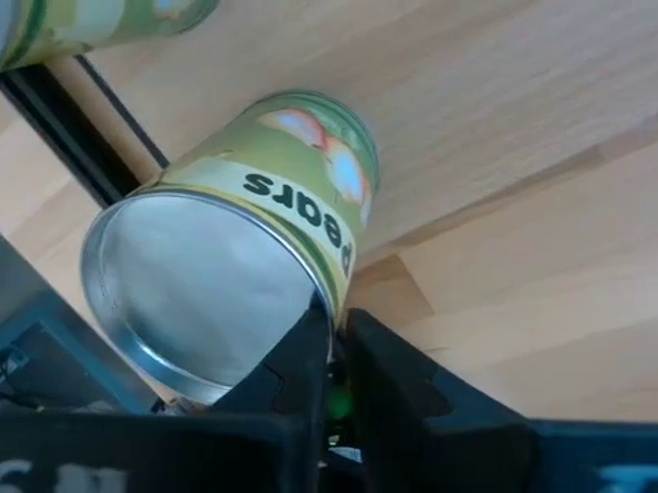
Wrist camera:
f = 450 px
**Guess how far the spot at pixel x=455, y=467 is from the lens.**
about 5.0 cm

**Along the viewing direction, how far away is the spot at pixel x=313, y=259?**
about 10.5 cm

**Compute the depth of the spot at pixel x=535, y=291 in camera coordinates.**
about 25.5 cm

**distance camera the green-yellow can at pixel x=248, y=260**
about 11.4 cm

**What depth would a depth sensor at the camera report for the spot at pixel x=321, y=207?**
about 11.9 cm

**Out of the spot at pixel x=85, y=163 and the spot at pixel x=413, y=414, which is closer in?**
the spot at pixel x=413, y=414

